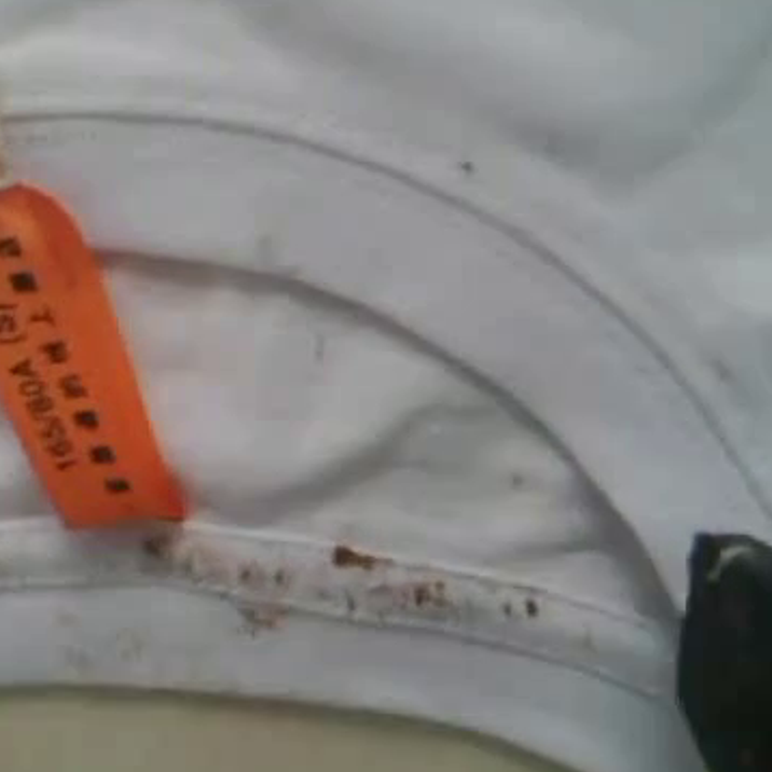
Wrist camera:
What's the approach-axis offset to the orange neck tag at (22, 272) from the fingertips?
About 2.8 cm along the axis.

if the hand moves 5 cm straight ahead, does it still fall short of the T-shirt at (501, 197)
No.

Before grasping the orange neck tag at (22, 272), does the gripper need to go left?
Yes.

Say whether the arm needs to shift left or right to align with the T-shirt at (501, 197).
Right, that's it.

